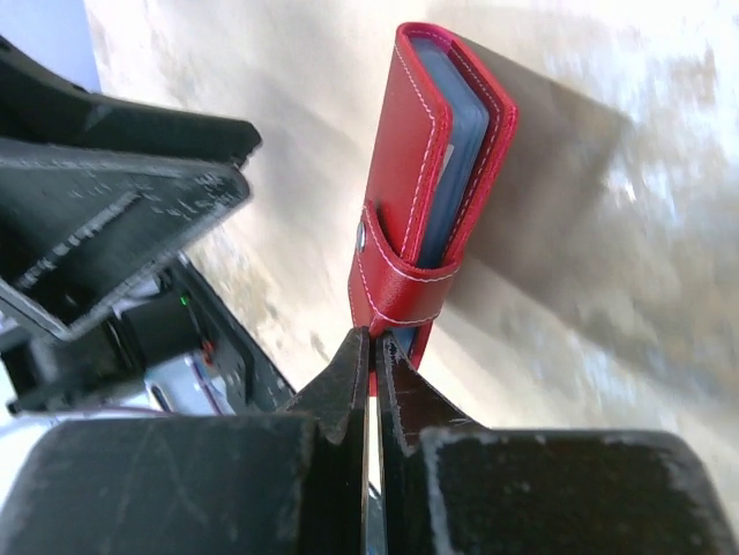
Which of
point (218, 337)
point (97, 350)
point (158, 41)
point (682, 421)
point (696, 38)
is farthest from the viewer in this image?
point (218, 337)

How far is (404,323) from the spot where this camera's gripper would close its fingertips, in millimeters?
25

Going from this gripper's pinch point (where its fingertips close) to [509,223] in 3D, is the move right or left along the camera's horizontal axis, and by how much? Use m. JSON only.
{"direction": "right", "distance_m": 0.046}

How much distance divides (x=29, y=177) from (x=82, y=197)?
0.01m

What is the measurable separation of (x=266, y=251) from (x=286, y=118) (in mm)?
98

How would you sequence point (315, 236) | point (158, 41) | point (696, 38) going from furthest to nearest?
point (158, 41) → point (315, 236) → point (696, 38)

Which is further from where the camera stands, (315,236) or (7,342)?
(7,342)

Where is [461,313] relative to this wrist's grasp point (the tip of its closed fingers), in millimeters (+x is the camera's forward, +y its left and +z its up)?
(37, -35, 6)

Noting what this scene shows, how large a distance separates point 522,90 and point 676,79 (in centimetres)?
4.1

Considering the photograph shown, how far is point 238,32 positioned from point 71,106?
0.10 meters

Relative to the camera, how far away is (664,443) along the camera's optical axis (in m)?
0.03

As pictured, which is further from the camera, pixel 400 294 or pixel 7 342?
pixel 7 342

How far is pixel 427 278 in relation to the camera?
11.6 centimetres

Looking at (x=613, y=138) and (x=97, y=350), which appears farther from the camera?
(x=97, y=350)

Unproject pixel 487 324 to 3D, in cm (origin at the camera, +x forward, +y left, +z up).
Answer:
(17.7, -4.3, -1.5)

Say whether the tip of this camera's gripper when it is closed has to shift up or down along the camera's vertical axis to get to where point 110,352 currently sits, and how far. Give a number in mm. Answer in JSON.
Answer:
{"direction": "down", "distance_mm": 37}

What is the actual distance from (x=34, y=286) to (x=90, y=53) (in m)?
0.48

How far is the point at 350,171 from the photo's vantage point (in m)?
0.21

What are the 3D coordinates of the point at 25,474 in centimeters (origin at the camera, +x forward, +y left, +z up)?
(3.2, 2.5, -1.3)

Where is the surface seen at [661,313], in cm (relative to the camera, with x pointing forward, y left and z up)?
(12.7, -7.9, -0.8)

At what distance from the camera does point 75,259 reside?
6.17 inches

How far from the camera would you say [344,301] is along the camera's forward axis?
0.820ft

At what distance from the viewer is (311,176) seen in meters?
0.23

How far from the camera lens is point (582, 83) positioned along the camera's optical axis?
0.12 meters

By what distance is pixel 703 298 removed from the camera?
117mm

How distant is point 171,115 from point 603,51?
17.2 centimetres

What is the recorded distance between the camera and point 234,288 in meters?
0.37
